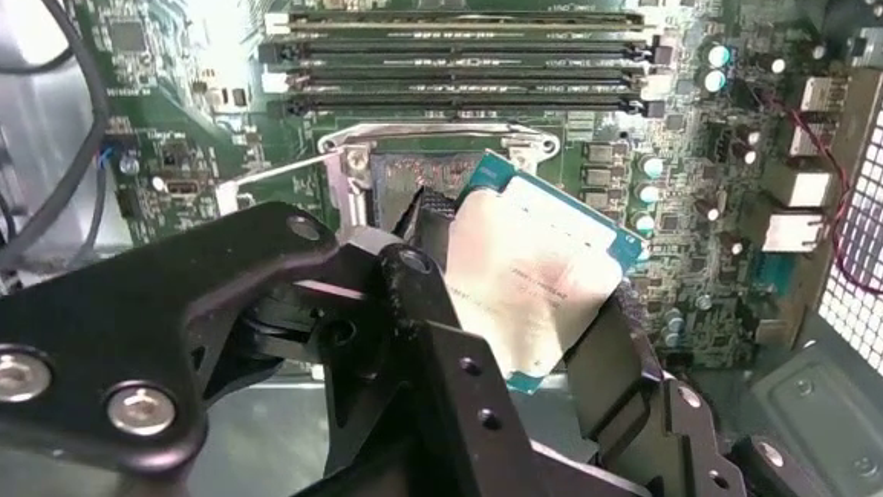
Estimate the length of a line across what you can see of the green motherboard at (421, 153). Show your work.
Actual size ≈ 28.7 cm
Edges: (120, 153), (782, 153)
Apparent size = 782 - 120 = 662 px
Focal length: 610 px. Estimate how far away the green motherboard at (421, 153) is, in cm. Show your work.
Depth = focal length * actual size / apparent size = 610 * 28.7 / 662 = 26.4 cm
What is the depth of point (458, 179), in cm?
26.6
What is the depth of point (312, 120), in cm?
25.6
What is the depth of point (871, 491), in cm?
19.8
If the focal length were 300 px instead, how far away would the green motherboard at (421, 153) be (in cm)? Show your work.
Depth = focal length * actual size / apparent size = 300 * 28.7 / 662 = 13.0 cm
